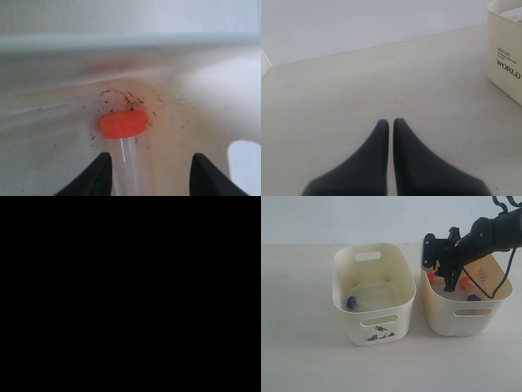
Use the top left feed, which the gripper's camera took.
How far does the TCP still need to travel forward to reach the level of the orange cap at (122, 124)? Answer in centimetres. Just the number. Answer: 5.7
If you want to line up with the orange cap at (122, 124), is it a left or a right move? Answer: left
